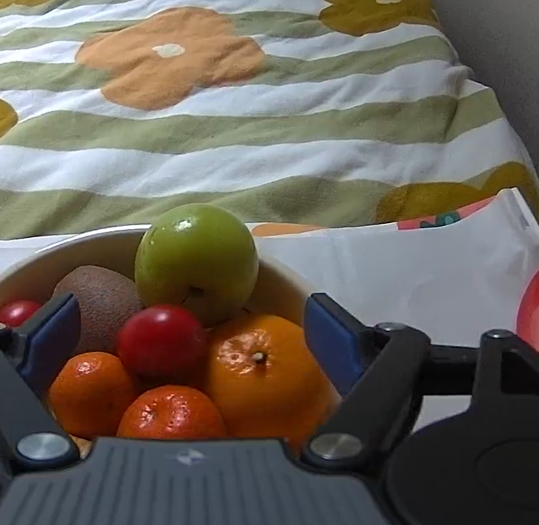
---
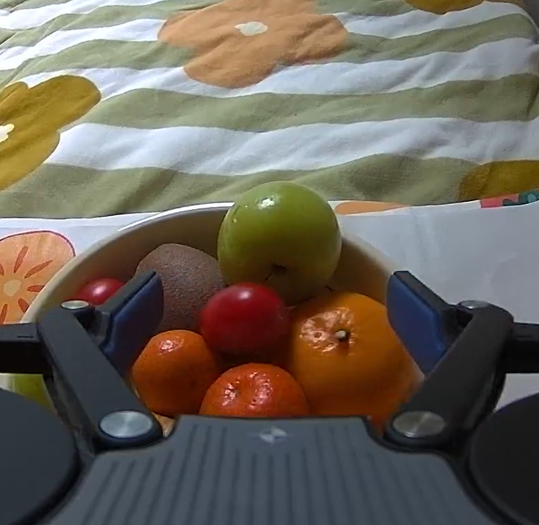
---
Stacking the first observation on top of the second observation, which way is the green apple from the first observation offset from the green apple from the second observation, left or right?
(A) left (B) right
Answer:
A
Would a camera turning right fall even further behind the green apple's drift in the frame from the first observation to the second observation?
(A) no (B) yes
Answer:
A
